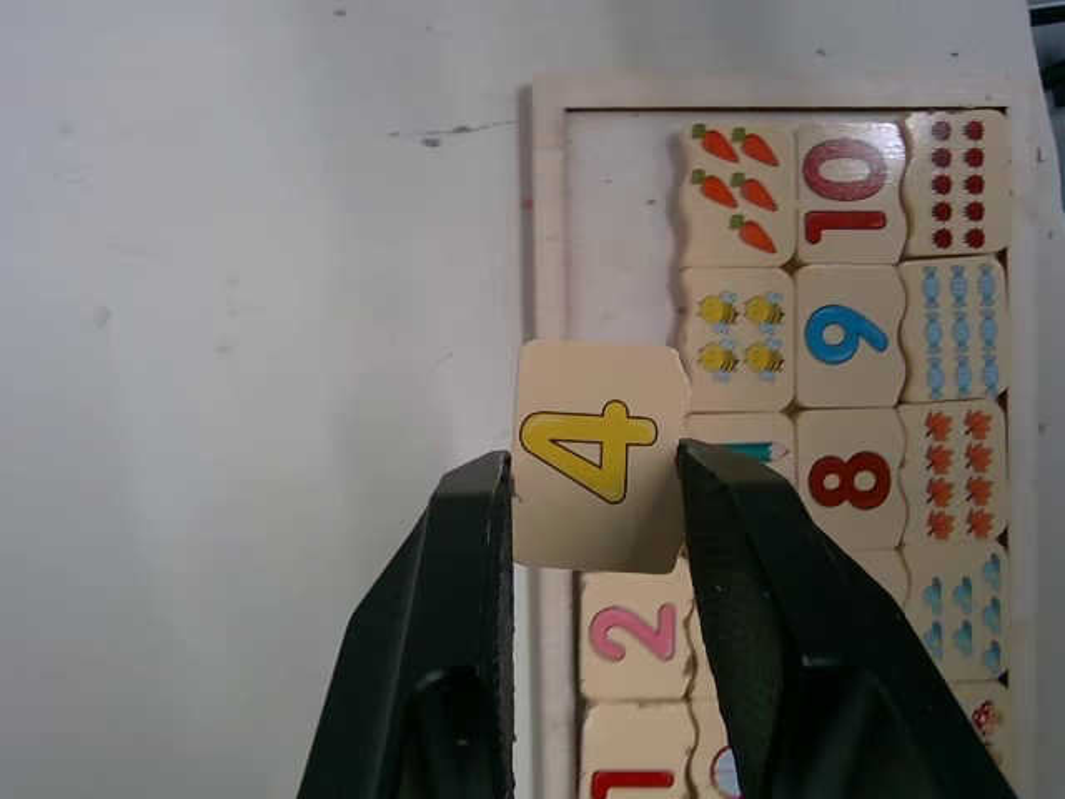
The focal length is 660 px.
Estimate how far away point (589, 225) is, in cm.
16.2
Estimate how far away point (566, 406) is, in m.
0.099
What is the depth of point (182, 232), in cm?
15.9
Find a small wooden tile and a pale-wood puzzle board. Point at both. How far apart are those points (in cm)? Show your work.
Small wooden tile: at (738, 190), depth ≈ 16.1 cm
Pale-wood puzzle board: at (608, 237), depth ≈ 16.2 cm
Offset in the image plane ≈ 3.4 cm
Depth offset = 16.2 - 16.1 = 0.1 cm
Total distance = √(offset in the image plane² + depth offset²) = √(3.4² + 0.1²) = 3.4 cm
